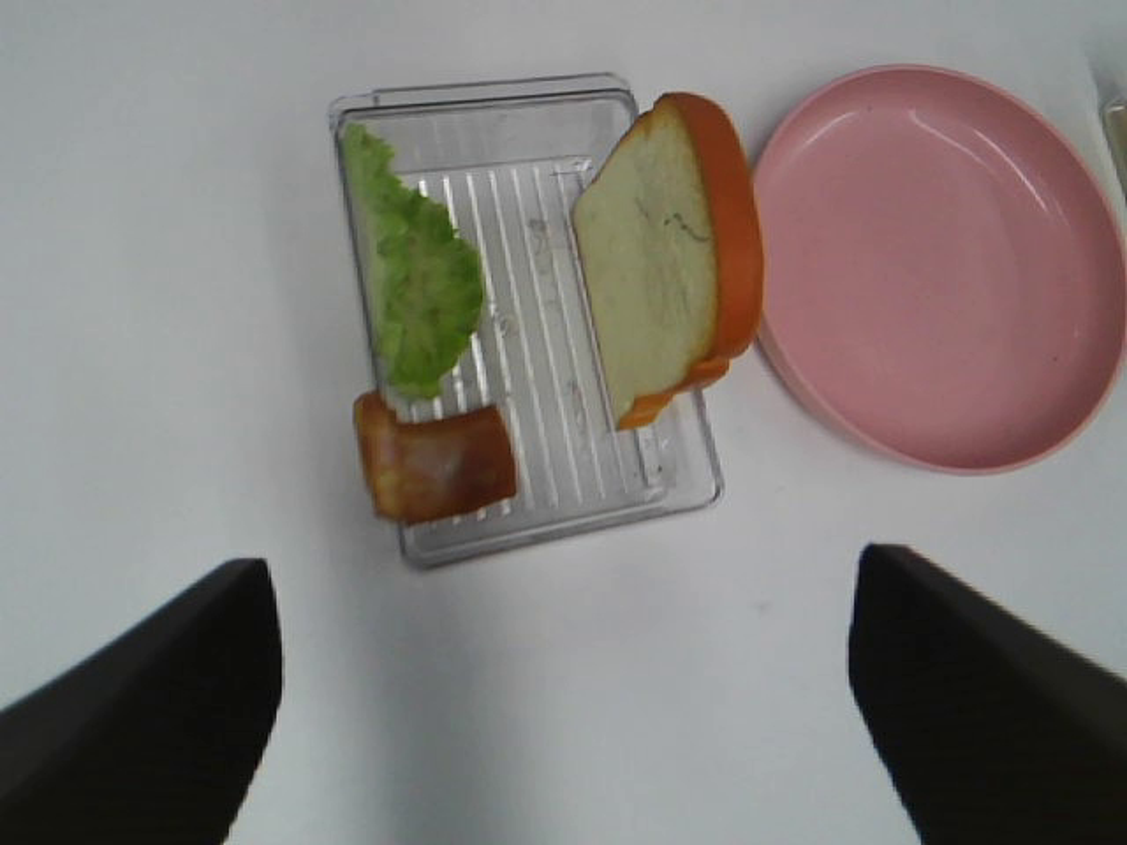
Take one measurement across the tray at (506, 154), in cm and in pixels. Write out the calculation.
Actual span ~ 20.1 cm
Opposite edges: (468, 84), (566, 534)
Span in pixels = sqrt((566 - 468)**2 + (534 - 84)**2) = 461 px
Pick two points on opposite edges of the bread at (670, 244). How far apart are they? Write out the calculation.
Actual span ~ 10.3 cm
Opposite edges: (644, 114), (699, 383)
Span in pixels = sqrt((699 - 644)**2 + (383 - 114)**2) = 275 px
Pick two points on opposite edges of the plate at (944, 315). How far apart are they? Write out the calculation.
Actual span ~ 20.6 cm
Opposite edges: (933, 69), (951, 470)
Span in pixels = sqrt((951 - 933)**2 + (470 - 69)**2) = 401 px
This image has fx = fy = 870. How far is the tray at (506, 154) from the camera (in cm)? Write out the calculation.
Depth = focal length * actual span / span in pixels = 870 * 20.1 / 461 = 37.9 cm
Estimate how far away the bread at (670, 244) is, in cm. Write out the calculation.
Depth = focal length * actual span / span in pixels = 870 * 10.3 / 275 = 32.6 cm
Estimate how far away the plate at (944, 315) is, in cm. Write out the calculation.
Depth = focal length * actual span / span in pixels = 870 * 20.6 / 401 = 44.7 cm
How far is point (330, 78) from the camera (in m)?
0.412
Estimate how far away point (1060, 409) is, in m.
0.435
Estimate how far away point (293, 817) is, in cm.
33.9
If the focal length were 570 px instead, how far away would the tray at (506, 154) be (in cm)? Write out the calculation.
Depth = focal length * actual span / span in pixels = 570 * 20.1 / 461 = 24.9 cm
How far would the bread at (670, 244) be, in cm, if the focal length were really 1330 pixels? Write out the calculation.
Depth = focal length * actual span / span in pixels = 1330 * 10.3 / 275 = 49.8 cm
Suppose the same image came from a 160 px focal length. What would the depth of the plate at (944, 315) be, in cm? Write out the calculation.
Depth = focal length * actual span / span in pixels = 160 * 20.6 / 401 = 8.2 cm
